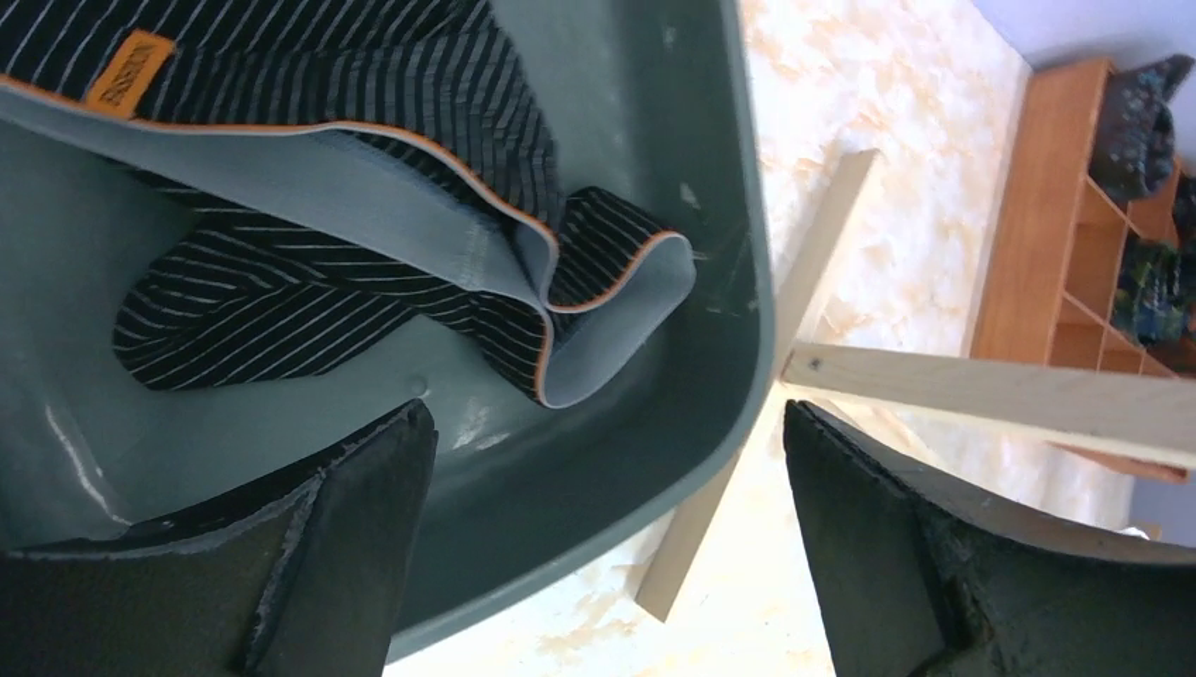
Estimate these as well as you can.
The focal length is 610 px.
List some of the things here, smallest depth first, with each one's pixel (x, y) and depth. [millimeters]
1. black striped fabric: [436, 88]; 169 mm
2. wooden beam: [1143, 418]; 180 mm
3. gray plastic bin: [645, 103]; 255 mm
4. wooden beam: [801, 299]; 315 mm
5. dark plastic bag: [1133, 154]; 409 mm
6. wooden shelf: [1048, 294]; 409 mm
7. dark plastic bag: [1150, 306]; 452 mm

